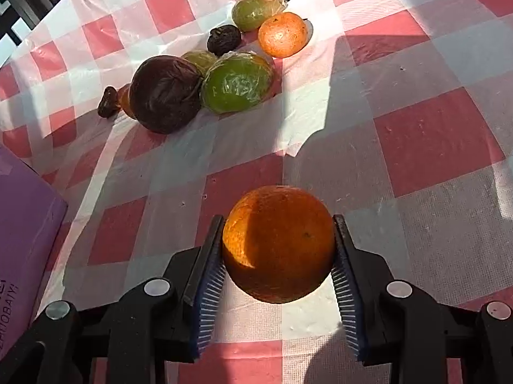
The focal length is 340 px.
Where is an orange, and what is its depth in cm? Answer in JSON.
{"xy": [279, 242], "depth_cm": 9.4}
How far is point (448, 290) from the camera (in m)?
0.107
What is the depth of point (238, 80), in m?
0.245
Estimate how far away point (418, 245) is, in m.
0.126
